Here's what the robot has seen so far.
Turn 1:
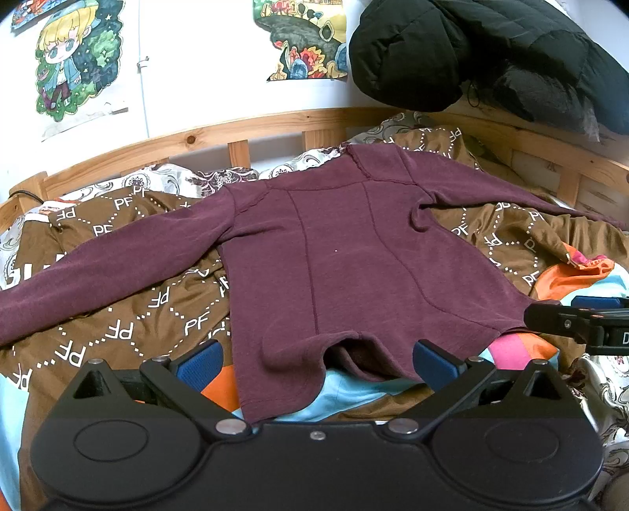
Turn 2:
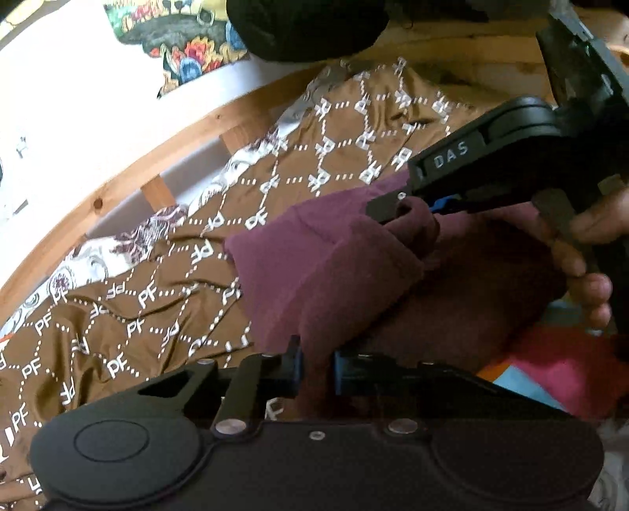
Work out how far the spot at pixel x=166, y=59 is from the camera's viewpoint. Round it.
44 centimetres
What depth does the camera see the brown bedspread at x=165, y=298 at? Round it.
35 centimetres
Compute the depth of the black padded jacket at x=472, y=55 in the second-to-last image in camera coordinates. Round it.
40 centimetres
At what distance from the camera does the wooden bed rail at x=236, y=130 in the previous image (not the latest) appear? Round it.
61 centimetres
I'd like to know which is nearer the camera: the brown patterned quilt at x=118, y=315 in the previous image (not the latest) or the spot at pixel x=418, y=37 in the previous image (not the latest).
The brown patterned quilt at x=118, y=315 in the previous image (not the latest)
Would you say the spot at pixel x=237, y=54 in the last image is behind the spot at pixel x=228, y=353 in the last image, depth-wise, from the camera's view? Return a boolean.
True
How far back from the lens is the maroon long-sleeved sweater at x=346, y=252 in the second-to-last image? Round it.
43 centimetres
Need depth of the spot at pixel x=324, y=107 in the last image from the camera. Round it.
44 centimetres
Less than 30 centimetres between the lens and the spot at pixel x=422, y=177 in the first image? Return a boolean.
False
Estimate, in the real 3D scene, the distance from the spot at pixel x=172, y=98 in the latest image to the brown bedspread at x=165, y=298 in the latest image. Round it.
44 centimetres
